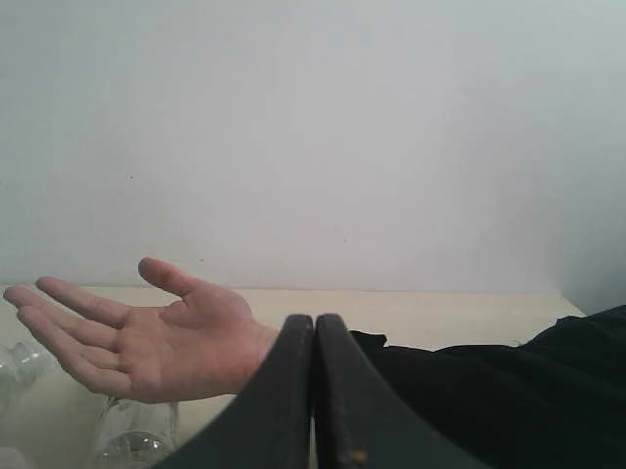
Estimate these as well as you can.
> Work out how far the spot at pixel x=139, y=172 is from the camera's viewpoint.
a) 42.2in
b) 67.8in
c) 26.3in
c
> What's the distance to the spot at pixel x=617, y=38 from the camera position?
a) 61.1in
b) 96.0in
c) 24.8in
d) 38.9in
c
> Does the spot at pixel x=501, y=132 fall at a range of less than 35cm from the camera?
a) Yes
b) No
b
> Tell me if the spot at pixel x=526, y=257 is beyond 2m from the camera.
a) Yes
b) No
b
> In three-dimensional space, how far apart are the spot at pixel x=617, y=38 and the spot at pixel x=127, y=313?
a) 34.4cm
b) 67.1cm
b
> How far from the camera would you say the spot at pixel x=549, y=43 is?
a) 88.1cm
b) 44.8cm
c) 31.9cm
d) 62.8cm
d
